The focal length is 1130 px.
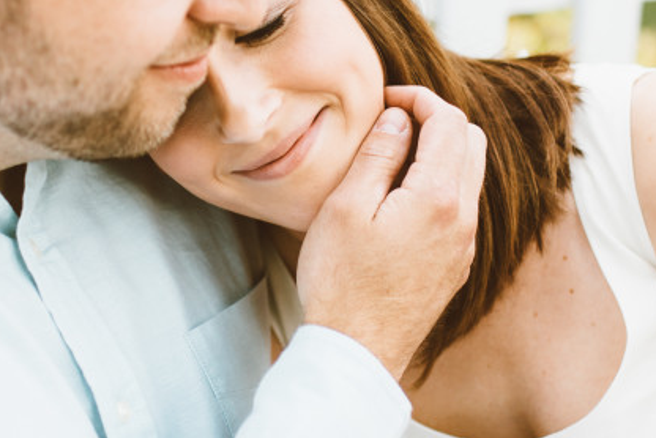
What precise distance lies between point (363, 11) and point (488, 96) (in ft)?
0.96

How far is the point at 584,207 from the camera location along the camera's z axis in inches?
64.8

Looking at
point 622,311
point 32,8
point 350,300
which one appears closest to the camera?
point 32,8

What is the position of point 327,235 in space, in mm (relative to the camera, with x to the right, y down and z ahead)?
(-1, 19, 1385)

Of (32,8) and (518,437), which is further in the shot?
(518,437)

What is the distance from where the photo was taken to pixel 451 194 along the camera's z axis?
1404 mm

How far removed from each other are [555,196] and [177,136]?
0.60 metres

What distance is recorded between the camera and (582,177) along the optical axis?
1.65 m

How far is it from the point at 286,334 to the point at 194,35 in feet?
2.37

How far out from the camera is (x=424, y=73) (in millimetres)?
1613

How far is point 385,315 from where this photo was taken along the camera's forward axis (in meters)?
1.35

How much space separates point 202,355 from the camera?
5.03ft

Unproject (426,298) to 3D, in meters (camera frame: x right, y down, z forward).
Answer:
(0.12, 0.09, 1.38)

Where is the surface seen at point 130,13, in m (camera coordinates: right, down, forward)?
(-0.20, -0.21, 1.11)

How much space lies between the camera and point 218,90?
4.29ft

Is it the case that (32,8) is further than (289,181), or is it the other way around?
(289,181)

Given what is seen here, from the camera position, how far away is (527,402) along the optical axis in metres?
1.70

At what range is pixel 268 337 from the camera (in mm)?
1741

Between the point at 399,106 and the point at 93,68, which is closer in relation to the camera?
the point at 93,68

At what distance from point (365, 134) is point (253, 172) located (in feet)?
0.55

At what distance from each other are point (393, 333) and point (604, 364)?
0.45 metres

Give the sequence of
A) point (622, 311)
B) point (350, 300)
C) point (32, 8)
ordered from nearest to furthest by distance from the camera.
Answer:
1. point (32, 8)
2. point (350, 300)
3. point (622, 311)

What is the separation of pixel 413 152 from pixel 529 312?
336 millimetres
